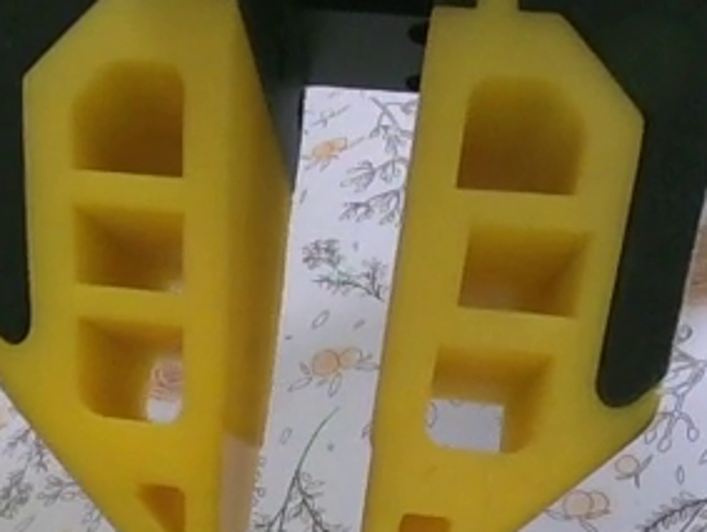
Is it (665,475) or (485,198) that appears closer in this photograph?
(485,198)

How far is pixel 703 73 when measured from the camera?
0.087 m

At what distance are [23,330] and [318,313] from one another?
1.007 ft

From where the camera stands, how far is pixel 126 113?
94mm

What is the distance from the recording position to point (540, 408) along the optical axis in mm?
91

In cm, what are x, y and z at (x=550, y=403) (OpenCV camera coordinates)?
(1.8, 1.3, 9.0)

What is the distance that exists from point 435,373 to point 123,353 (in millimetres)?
32

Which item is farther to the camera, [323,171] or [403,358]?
[323,171]

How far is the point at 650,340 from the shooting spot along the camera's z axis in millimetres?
89

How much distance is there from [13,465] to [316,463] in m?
0.134

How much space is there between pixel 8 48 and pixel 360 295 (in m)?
0.313

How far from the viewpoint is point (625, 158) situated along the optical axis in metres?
0.088

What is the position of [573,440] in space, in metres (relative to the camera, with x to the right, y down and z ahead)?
(0.020, 0.016, 0.090)

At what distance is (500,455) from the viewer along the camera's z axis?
9.1 cm

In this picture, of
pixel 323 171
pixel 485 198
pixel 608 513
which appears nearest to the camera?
pixel 485 198

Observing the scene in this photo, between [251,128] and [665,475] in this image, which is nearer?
[251,128]

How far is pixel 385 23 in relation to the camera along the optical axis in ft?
0.427

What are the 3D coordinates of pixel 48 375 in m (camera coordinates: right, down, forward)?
(-0.030, 0.011, 0.092)

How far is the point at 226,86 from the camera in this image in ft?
0.293

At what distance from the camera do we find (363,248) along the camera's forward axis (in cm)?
42.0

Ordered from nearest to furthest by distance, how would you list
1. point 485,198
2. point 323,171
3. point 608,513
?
point 485,198
point 608,513
point 323,171
